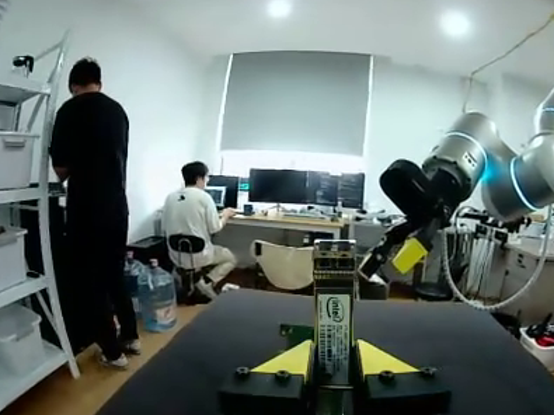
From the spot at pixel (278, 170), how far is the module at pixel (334, 306)?
2.96 m.

How far from the spot at pixel (150, 49) is the spot at pixel (497, 247)?
3.51 m.

What depth would a depth sensor at the camera report for the module at pixel (334, 306)?
0.12 m.

Estimate the camera's range to the spot at pixel (377, 159).
2.93 m.

Is the spot at pixel (375, 177) less than 6.1 m away from where the picture was taken? True or false?
True.

The spot at pixel (490, 147) and the spot at pixel (140, 310): which of them is farther from the lens?
The spot at pixel (140, 310).

Seen from the camera, which is farther off, the spot at pixel (497, 247) or the spot at pixel (278, 170)?
The spot at pixel (278, 170).

The spot at pixel (150, 49) — depth?
2.36 m.

